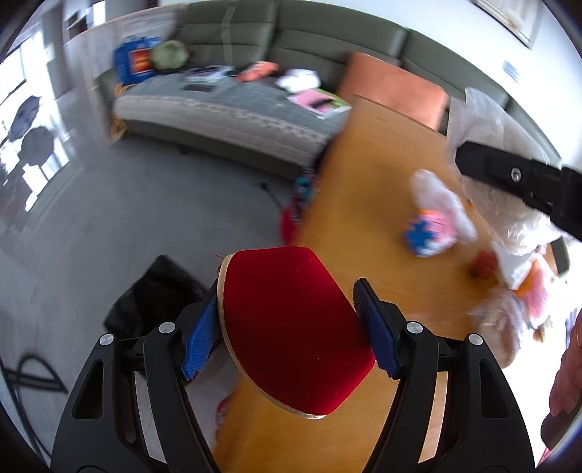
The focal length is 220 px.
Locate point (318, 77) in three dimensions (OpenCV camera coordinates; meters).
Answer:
(0.144, -0.860, 1.024)

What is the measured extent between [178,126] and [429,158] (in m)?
1.07

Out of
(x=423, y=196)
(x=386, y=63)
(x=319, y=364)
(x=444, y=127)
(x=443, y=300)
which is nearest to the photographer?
(x=319, y=364)

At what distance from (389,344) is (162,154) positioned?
154.0 centimetres

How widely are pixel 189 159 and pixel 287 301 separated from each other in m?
1.37

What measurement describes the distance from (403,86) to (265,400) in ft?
4.18

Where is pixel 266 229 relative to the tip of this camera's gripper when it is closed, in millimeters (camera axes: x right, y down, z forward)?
(-123, -50, 911)

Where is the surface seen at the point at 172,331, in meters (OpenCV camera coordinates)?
(-0.044, 0.036, 0.068)

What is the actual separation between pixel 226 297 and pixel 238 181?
115.6 cm

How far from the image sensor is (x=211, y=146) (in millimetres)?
1001

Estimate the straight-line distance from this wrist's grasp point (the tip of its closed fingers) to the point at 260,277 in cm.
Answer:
3.6

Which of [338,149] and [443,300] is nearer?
[443,300]

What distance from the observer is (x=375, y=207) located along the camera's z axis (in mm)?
264

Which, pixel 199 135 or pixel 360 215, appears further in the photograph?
pixel 199 135

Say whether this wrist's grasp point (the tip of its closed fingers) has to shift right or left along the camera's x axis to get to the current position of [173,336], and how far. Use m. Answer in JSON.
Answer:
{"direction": "left", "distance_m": 0.042}

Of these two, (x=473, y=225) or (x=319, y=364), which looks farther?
(x=473, y=225)

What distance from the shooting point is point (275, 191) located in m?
1.17

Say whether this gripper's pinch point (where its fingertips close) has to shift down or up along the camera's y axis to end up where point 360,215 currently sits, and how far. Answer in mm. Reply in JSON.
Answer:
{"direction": "up", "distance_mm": 54}

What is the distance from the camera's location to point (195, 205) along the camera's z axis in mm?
1055

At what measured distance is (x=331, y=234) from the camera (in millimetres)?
232

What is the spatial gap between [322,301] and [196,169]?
1289 millimetres

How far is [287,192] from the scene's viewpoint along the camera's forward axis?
1178mm

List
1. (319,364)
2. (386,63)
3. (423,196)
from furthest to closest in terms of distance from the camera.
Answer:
(386,63)
(423,196)
(319,364)

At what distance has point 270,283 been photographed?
0.10 metres

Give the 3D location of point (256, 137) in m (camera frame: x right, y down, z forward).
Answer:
(-0.144, -0.387, 0.846)

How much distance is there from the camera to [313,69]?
101.2 cm

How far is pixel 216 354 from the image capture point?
70.9 cm
